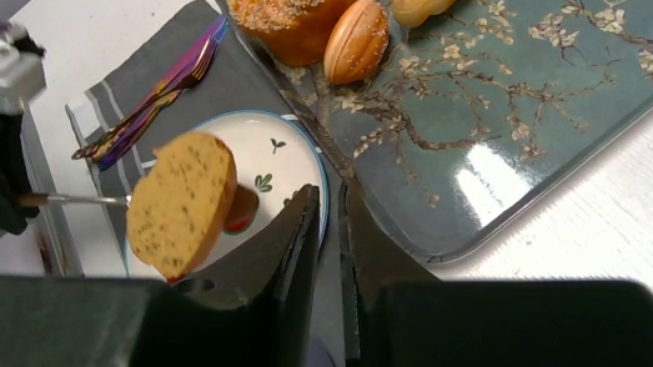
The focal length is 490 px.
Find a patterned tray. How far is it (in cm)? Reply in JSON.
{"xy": [490, 100], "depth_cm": 40.0}
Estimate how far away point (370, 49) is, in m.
0.423
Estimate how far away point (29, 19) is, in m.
0.744
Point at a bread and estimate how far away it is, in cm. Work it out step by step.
Pixel: (181, 202)
Opposite edges: (148, 264), (216, 138)
Apparent span = √((216 − 148)² + (264 − 138)²) = 143 px
Physical span ≈ 11.1 cm
Distance = focal length × physical span ÷ apparent span = 490 × 11.1 ÷ 143 = 38.0 cm
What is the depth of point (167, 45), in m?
0.580
